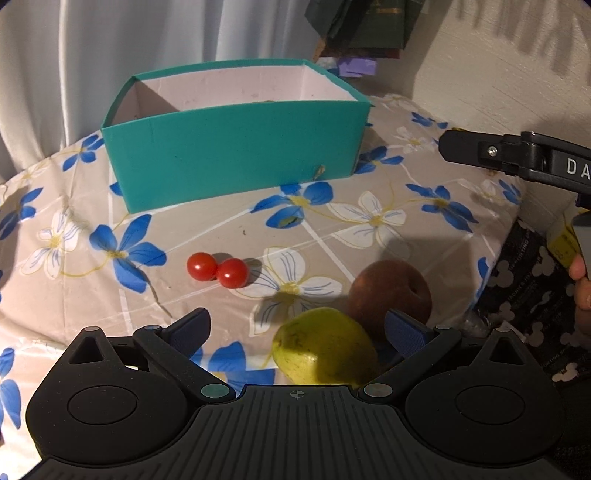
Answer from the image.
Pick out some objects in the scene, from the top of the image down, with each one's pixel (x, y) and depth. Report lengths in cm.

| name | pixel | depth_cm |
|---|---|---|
| purple object | [352, 67] | 51.3 |
| teal box | [176, 135] | 23.0 |
| red cherry tomato | [202, 266] | 22.2 |
| red cherry tomato | [232, 273] | 22.0 |
| brown round fruit | [384, 285] | 18.8 |

